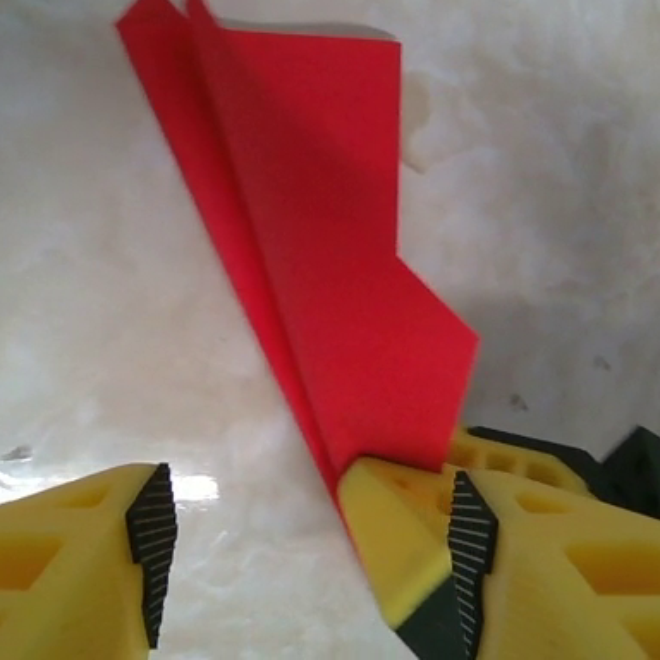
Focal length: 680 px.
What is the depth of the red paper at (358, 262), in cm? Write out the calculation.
True span ≈ 11.9 cm
Edge pixels: (255, 33), (444, 451)
Span in the image = √((444 − 255)² + (451 − 33)²) = 459 px
Depth = focal length × true span ÷ span in the image = 680 × 11.9 ÷ 459 = 17.6 cm
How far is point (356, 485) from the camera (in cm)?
18.6
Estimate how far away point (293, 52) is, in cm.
17.4
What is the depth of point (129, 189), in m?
0.16
